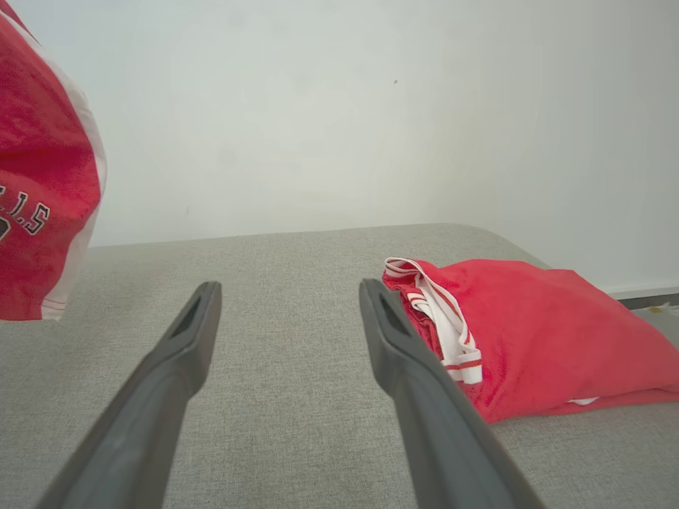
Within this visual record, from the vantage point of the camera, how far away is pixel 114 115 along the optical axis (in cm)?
54.2

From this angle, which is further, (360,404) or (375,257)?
(375,257)

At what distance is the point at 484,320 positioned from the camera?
0.28 meters

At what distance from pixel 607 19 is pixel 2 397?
92.0cm

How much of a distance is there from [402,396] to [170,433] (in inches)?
2.00

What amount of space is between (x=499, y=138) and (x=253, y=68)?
44.2 cm

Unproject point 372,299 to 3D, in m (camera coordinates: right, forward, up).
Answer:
(0.009, 0.100, -0.013)

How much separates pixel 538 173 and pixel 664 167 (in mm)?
273

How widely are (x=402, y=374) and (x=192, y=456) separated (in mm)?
180

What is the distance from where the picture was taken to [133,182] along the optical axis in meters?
0.59

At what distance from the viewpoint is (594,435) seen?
0.725 feet

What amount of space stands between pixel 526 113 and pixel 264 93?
0.45 metres

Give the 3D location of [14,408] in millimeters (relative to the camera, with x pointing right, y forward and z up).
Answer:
(-225, 205, -107)

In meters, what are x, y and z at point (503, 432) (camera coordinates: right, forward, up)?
(0.104, 0.220, -0.113)

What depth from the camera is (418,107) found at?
2.033 feet

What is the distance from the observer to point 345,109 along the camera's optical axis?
601 mm

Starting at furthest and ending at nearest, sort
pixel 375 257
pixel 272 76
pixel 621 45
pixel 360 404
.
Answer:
pixel 621 45, pixel 272 76, pixel 375 257, pixel 360 404

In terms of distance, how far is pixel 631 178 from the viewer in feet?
2.42

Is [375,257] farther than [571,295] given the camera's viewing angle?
Yes

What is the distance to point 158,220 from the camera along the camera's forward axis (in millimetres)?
620

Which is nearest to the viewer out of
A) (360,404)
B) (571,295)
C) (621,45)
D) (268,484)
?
(268,484)

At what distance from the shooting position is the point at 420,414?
69mm

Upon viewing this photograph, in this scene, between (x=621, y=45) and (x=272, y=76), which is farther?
(x=621, y=45)
